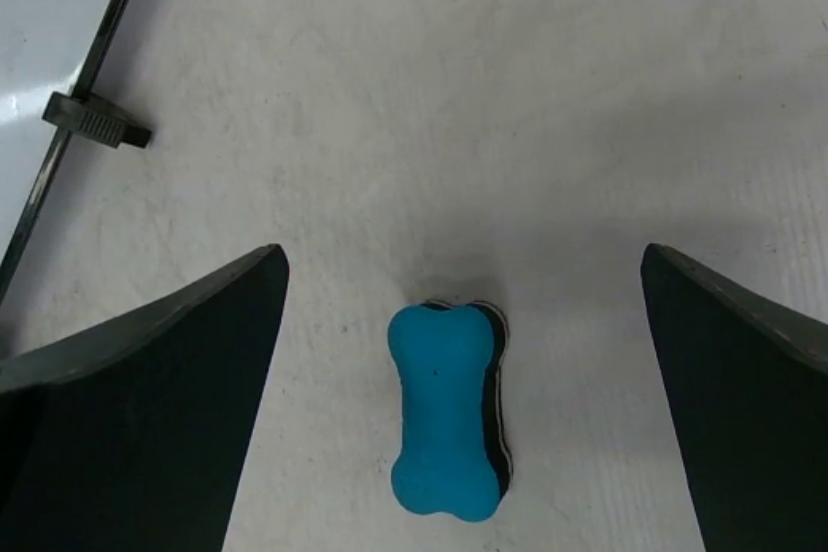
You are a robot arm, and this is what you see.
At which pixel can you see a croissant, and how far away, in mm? Not found.
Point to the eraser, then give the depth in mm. [447, 430], 207 mm
